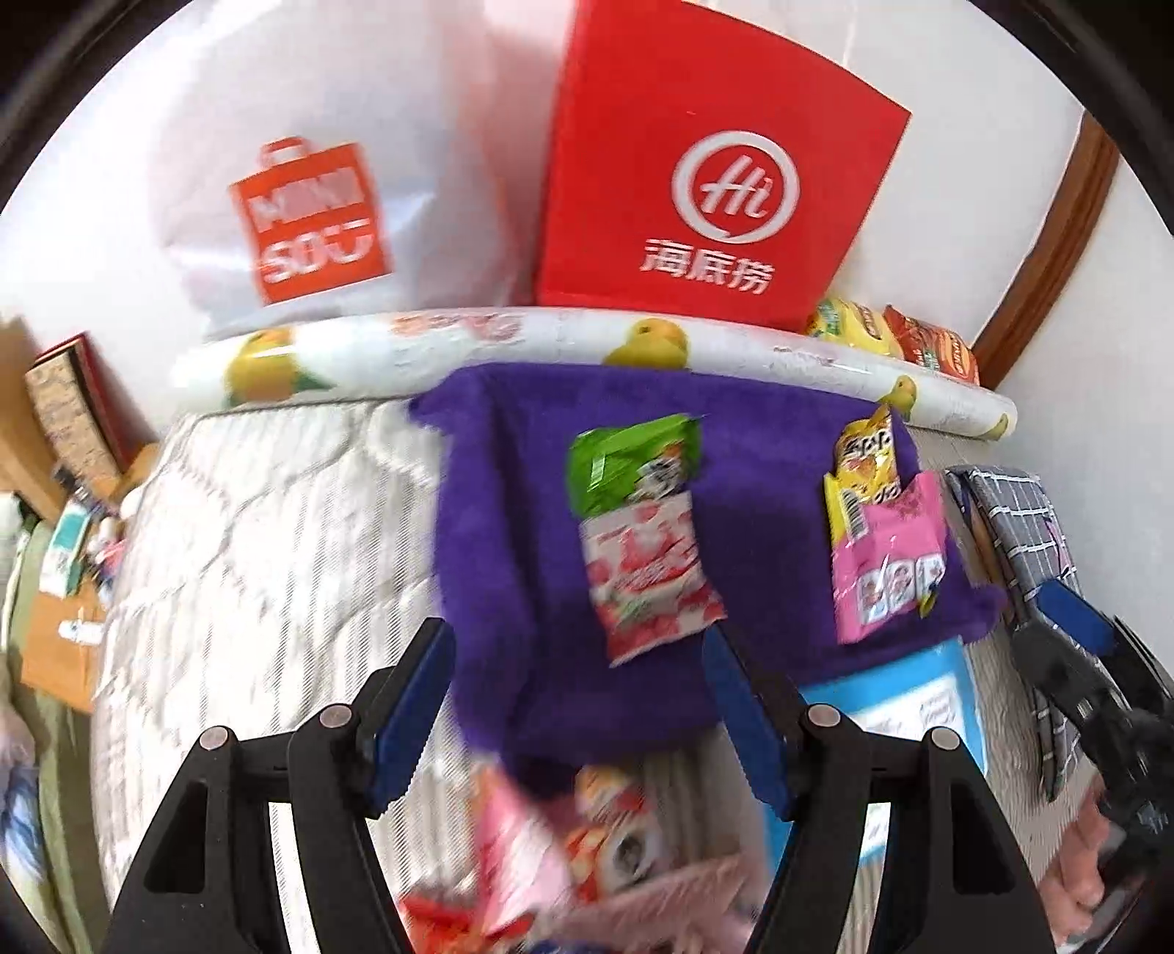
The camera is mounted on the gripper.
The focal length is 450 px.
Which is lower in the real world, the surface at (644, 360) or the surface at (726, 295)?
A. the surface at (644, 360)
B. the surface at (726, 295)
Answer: A
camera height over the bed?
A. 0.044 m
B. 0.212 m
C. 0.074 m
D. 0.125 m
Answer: B
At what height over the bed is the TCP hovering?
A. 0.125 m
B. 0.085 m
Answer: B
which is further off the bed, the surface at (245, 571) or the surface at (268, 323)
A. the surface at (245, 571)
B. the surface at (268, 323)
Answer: B
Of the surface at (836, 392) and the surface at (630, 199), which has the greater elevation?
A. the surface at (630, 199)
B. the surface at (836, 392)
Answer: A
